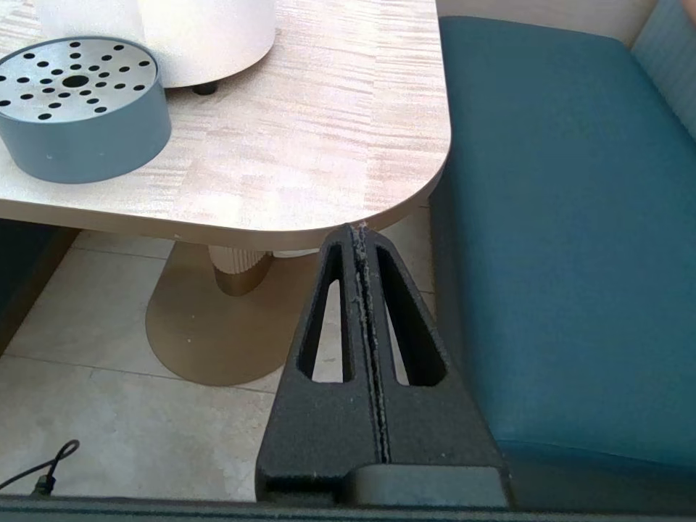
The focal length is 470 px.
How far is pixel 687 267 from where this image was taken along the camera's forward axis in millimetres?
730

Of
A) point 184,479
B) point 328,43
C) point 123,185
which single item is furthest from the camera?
point 184,479

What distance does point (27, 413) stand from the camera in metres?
0.893

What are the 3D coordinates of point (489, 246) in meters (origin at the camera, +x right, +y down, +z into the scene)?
(0.211, -0.023, 0.719)

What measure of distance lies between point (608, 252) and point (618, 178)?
19.9 cm

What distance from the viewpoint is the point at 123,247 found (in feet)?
3.887

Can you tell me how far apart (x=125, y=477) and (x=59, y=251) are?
1.979 feet

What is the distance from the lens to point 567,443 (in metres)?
0.547

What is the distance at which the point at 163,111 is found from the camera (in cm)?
34.2

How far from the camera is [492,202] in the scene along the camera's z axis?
784mm

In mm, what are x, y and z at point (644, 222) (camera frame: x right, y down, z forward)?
(480, -63, 787)

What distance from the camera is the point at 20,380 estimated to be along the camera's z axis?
0.934 metres

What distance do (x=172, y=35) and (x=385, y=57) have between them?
0.723ft

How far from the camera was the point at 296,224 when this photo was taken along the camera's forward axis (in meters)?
0.310

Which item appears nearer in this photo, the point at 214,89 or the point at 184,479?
the point at 214,89

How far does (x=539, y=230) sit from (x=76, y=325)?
0.995m

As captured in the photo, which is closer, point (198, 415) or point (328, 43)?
point (328, 43)

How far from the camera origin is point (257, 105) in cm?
40.2

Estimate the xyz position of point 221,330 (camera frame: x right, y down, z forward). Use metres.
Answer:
(-0.296, 0.162, 1.053)

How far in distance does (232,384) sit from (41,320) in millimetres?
489

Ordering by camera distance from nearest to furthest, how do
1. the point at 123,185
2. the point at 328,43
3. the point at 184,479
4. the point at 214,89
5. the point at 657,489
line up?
the point at 123,185 < the point at 214,89 < the point at 328,43 < the point at 657,489 < the point at 184,479

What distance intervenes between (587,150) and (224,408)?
2.870 feet

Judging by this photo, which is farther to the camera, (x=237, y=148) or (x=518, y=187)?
(x=518, y=187)
